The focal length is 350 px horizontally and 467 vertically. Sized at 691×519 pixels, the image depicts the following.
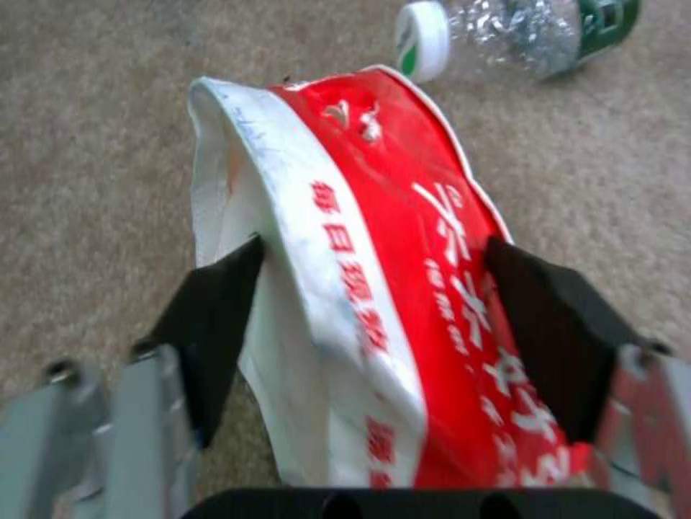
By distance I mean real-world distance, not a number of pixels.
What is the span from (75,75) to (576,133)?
294 mm

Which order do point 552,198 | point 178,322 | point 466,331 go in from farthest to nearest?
point 552,198
point 466,331
point 178,322

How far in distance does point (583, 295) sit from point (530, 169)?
10.7 centimetres

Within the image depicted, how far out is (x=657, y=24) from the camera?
0.276m

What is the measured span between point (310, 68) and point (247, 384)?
156 mm

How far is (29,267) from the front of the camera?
146 mm

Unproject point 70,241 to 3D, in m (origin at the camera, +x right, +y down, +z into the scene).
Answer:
(-0.121, -0.005, 0.153)

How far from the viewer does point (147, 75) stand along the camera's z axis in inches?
8.34

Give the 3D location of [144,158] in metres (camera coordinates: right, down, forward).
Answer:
(-0.104, -0.038, 0.180)

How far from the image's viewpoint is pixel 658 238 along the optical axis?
168mm

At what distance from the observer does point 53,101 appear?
19.5 centimetres

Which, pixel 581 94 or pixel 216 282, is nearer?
pixel 216 282

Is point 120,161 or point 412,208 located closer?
point 412,208

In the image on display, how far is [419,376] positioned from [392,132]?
0.068 meters

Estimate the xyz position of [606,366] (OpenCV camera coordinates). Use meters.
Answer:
(0.059, 0.019, 0.080)

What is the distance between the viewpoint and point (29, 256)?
149 mm

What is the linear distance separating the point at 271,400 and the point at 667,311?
16.6cm

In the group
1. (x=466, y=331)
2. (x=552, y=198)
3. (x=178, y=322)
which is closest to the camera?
(x=178, y=322)

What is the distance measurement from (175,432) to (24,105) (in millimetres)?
209

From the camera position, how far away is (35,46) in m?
0.214

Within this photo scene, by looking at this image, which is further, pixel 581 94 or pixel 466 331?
pixel 581 94

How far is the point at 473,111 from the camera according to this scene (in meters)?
0.203

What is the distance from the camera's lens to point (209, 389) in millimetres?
81
